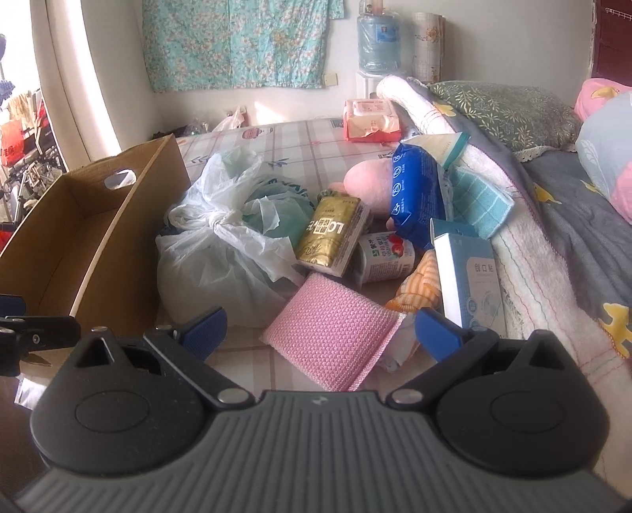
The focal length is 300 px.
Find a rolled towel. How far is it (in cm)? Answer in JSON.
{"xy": [482, 204], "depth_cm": 31.7}
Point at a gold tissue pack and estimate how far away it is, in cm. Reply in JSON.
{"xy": [332, 237], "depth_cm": 26.8}
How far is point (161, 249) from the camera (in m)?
0.280
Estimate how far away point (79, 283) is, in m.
0.353
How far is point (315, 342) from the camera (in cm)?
23.5
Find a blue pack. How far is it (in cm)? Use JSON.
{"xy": [415, 197], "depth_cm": 28.8}
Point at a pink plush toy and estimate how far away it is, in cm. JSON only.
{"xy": [363, 182], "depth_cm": 36.1}
